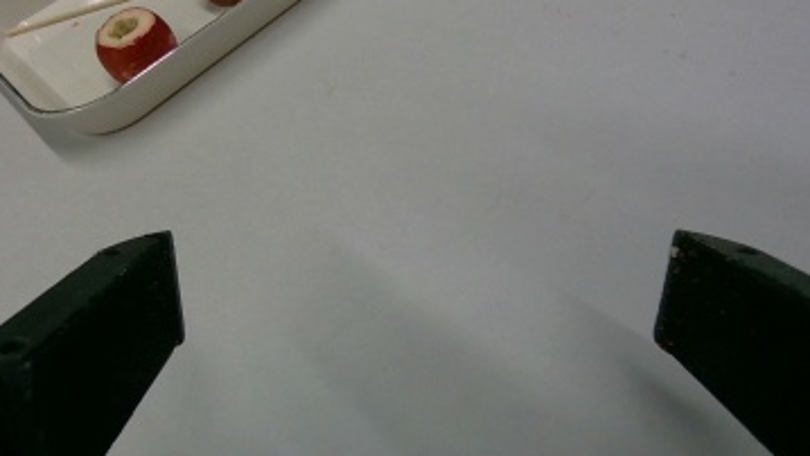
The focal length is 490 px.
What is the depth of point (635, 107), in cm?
14.5
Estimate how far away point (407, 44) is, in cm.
18.4
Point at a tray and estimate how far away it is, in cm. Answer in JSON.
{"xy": [64, 77], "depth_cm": 21.8}
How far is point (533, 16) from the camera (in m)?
0.179
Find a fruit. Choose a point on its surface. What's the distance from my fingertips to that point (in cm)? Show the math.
Where the fingertips would meet: at (409, 249), depth: about 11.2 cm
Fruit: at (136, 41), depth: about 18.5 cm
Forward = object depth - fingertip depth = 18.5 - 11.2 = 7.3 cm
Right of the fingertips: about -9.8 cm
Down from the fingertips: about -7.3 cm
Straight-line distance = sqrt(forward^2 + right^2 + down^2) = sqrt(7.3^2 + (-9.8)^2 + (-7.3)^2) = 14.2 cm
